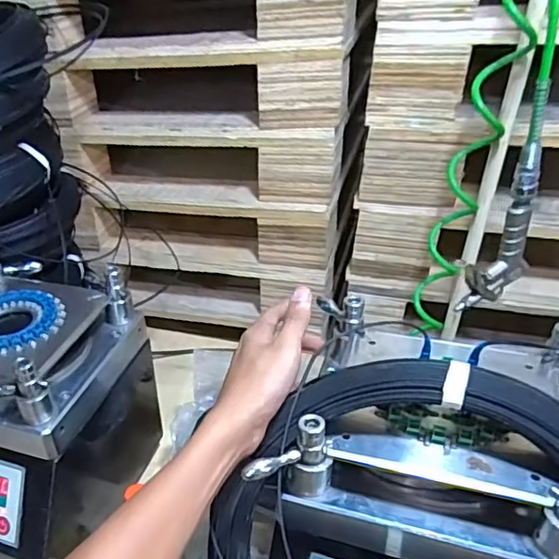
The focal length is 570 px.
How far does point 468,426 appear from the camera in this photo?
0.465m

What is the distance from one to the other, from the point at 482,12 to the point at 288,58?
244 millimetres

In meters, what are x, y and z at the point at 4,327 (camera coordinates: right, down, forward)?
(-0.307, 0.051, 0.593)

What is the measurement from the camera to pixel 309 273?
1.053 meters

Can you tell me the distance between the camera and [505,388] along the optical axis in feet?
1.391

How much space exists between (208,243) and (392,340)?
0.655 metres

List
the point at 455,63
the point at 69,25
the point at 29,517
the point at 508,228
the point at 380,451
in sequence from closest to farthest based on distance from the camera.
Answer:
the point at 380,451 → the point at 29,517 → the point at 508,228 → the point at 455,63 → the point at 69,25

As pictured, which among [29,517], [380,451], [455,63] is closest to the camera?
[380,451]

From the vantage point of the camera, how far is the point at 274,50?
2.914 feet

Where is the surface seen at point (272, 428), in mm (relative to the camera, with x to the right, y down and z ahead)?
(-6, 118, 439)

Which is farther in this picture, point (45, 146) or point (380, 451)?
point (45, 146)

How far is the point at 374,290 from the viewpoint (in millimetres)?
1018

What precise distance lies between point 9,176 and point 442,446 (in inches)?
27.31

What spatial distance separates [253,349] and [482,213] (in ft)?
1.642

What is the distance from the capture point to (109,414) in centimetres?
71.1

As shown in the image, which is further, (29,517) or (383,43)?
(383,43)

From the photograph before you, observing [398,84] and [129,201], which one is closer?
[398,84]

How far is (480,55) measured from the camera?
847 mm

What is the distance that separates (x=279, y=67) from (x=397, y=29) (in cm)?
16.2

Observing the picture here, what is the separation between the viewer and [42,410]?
0.500 m

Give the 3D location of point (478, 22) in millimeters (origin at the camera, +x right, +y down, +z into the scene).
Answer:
(236, -309, 826)

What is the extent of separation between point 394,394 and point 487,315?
687 millimetres

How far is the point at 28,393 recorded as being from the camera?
1.593 feet
